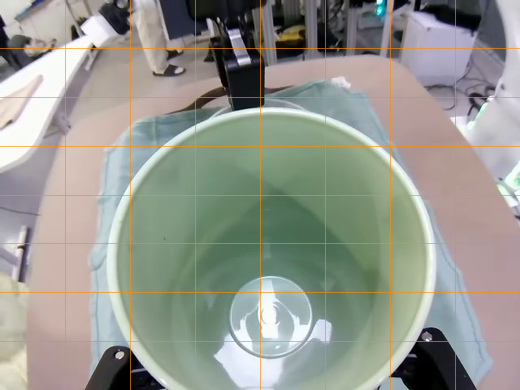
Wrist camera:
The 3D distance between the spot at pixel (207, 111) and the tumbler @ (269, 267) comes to 26.4cm.
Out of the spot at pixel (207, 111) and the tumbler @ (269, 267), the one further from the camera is the spot at pixel (207, 111).
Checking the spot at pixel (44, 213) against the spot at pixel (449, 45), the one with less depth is the spot at pixel (44, 213).
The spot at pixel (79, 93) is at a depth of 220.3cm.
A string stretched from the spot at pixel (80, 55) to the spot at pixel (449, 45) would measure 207.7cm.
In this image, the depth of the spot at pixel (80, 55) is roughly 66.4cm.
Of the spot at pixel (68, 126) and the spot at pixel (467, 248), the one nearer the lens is the spot at pixel (467, 248).
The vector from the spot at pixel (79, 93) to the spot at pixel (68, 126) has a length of 196.7cm.
